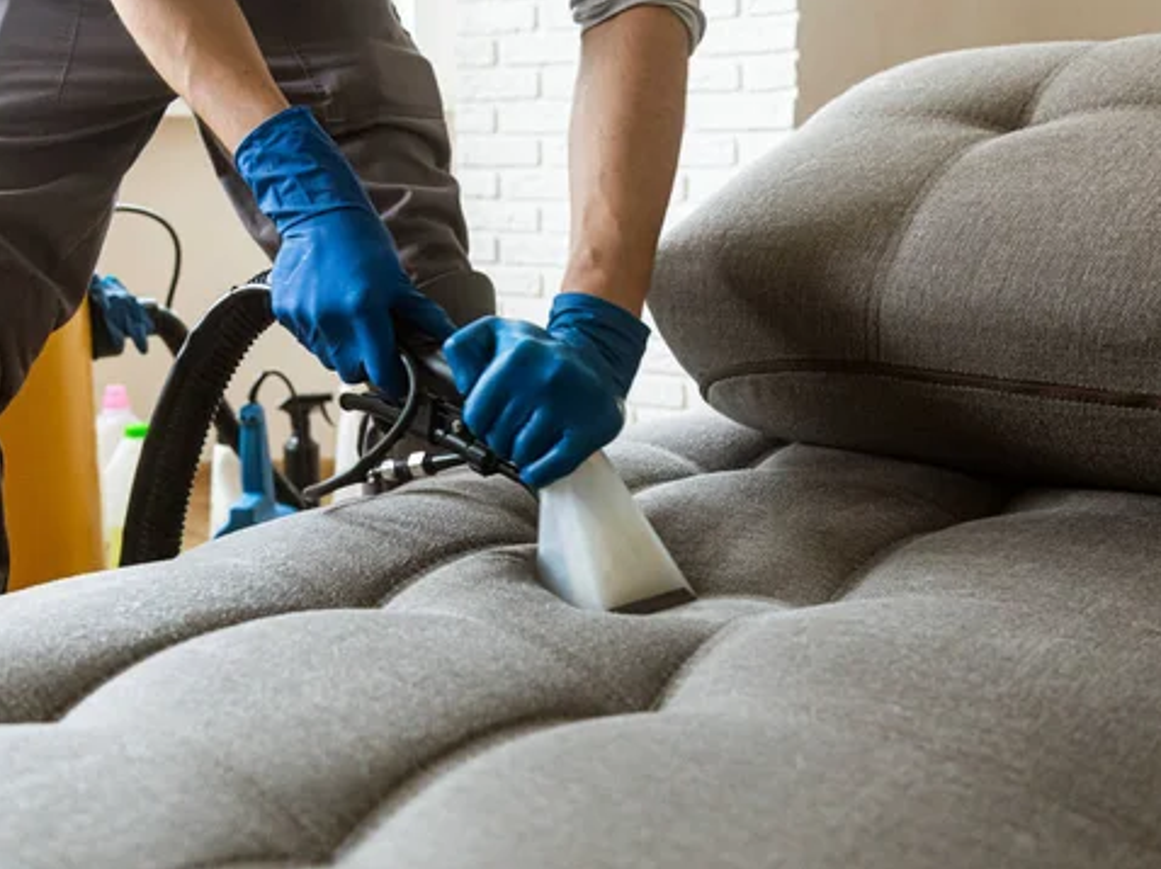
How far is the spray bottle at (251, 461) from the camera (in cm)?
203.9
